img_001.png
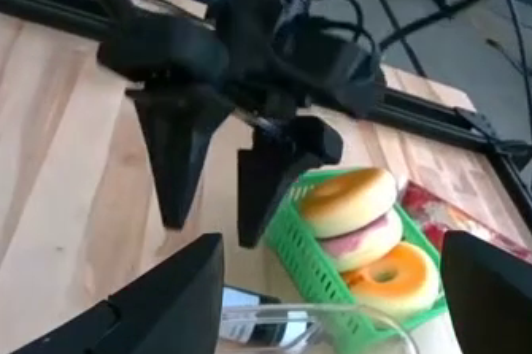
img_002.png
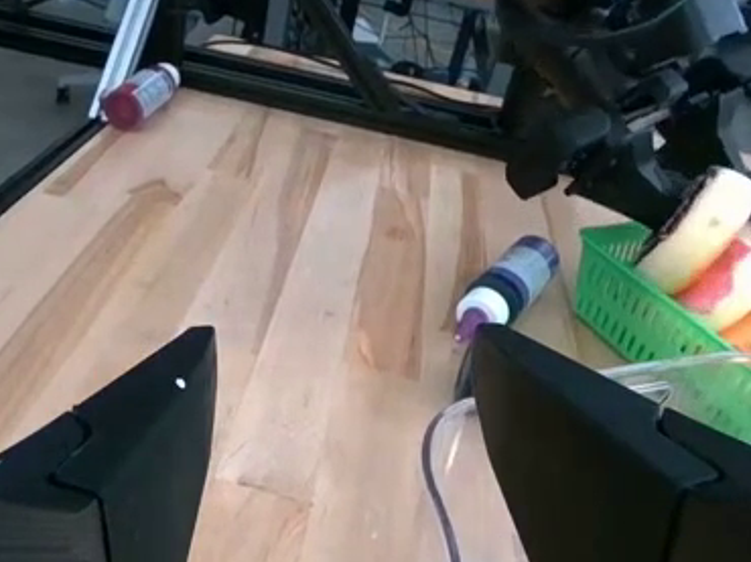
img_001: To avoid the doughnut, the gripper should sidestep left.
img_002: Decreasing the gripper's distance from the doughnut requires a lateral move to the right.
